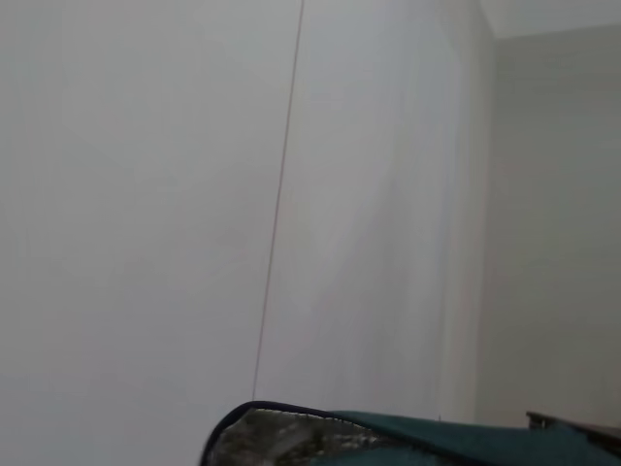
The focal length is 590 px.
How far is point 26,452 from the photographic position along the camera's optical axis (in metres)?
0.409

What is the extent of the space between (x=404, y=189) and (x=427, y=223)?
15.1 centimetres

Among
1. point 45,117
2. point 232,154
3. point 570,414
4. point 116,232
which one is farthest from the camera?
point 570,414

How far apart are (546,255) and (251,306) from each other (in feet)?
3.842

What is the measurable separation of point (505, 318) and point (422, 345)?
20.97 inches

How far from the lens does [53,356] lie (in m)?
0.427

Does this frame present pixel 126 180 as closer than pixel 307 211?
Yes

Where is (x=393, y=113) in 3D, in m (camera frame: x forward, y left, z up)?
(1.017, -0.153, 0.211)

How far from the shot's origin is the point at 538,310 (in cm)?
155.9

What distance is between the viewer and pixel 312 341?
0.765 m

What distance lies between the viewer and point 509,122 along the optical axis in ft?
5.664

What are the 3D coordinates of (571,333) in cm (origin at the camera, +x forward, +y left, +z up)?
(150.5, -67.5, -24.7)

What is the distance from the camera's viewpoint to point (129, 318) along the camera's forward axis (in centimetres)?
48.9

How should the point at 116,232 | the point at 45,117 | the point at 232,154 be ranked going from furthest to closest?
the point at 232,154 → the point at 116,232 → the point at 45,117

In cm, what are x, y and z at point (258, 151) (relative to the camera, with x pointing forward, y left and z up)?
(65.5, 5.1, 9.3)

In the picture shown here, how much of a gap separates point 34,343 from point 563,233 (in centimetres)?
145.5

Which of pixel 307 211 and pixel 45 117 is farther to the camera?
pixel 307 211

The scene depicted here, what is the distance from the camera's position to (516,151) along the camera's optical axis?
169.4 centimetres

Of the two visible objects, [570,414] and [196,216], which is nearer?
[196,216]

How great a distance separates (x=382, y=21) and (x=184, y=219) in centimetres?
59.3

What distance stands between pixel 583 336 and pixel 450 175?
1.827ft

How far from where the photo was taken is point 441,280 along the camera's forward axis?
1.274 metres

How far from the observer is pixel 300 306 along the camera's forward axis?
0.737m
